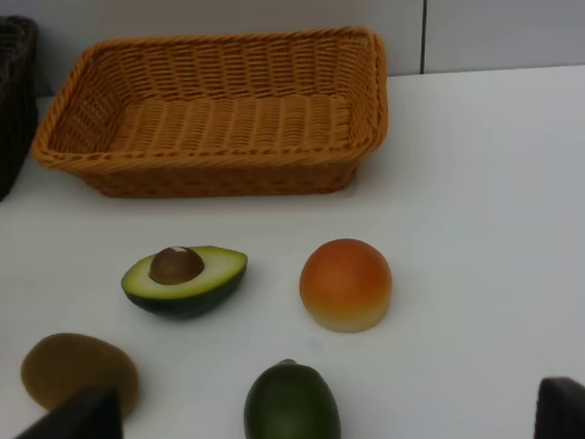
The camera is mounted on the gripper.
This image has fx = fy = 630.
(1) How far left or right of the fingertips is the avocado (centimetres)? Round it.
Solution: 8 left
(2) Robot, is the green fruit under 10 centimetres from your finger tips? (yes/no)
Solution: No.
(3) Along the tool's pointing axis, how far past the tip is the avocado (centimetres)? Round it.
Solution: 31
